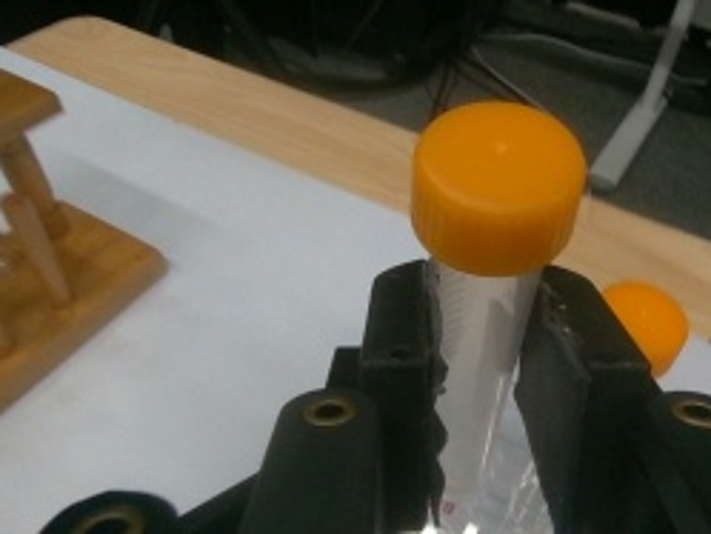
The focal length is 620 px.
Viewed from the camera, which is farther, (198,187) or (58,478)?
(198,187)

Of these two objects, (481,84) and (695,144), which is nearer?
(695,144)

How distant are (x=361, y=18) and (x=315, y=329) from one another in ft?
4.34

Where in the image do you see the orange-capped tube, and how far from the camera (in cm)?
(495, 275), 6.2 cm

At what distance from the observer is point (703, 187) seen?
1.36m

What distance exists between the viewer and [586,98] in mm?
1617

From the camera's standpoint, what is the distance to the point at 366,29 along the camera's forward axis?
1.48 m

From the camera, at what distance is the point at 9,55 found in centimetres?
44.6

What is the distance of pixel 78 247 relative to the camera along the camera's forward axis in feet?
0.97

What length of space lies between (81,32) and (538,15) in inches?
67.87

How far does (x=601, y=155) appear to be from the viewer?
1380 mm

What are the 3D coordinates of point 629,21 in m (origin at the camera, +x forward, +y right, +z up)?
(1.911, 0.874, 0.783)

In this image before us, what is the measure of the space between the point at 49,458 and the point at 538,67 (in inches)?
68.29

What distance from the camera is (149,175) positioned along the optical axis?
0.36 meters

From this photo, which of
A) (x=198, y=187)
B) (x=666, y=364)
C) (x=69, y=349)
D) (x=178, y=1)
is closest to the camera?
(x=666, y=364)

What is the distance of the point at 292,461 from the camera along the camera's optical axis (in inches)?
2.46

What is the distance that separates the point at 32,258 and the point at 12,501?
0.290 feet

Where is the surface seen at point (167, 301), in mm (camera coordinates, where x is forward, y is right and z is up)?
(293, -85, -16)
